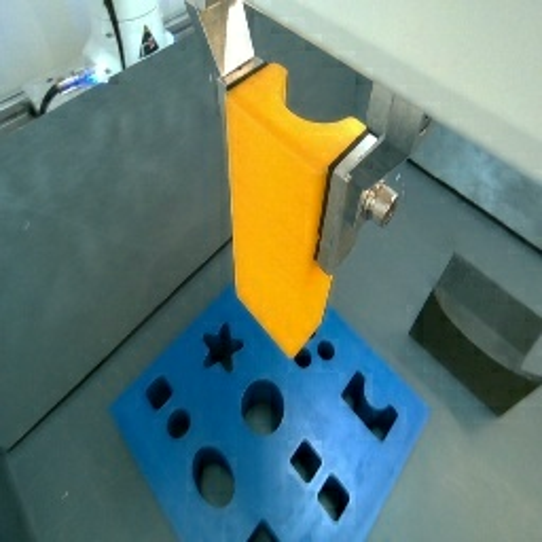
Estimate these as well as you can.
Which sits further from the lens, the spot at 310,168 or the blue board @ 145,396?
the blue board @ 145,396

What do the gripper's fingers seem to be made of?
They seem to be made of metal, with thin dark pads where they touch the piece.

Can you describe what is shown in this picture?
A metal gripper holds a yellow-orange block with a curved notch above a blue board with cutouts of various shapes, with a dark grey block off to the right.

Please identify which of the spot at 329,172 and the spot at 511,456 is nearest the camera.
the spot at 329,172

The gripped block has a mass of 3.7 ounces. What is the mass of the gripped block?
3.7 ounces

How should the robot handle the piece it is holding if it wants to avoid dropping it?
It should keep a firm, steady grip on both sides of the piece and move it slowly.

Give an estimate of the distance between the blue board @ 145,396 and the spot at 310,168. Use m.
0.287 metres

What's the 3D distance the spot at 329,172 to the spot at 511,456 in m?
0.391 metres

